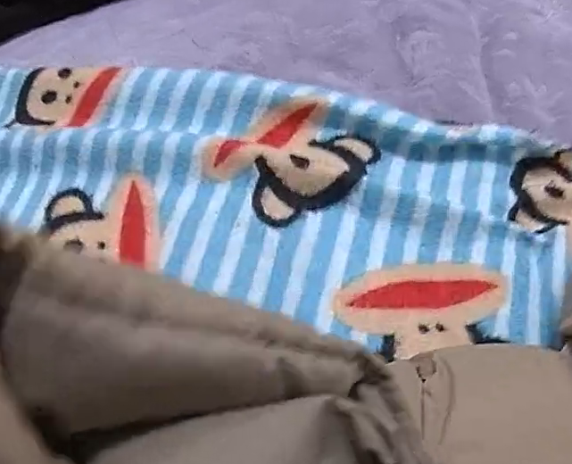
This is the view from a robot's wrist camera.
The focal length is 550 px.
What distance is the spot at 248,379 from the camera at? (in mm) 75
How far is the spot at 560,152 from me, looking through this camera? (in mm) 276
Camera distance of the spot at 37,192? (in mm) 264
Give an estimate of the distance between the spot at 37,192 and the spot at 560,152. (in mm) 278
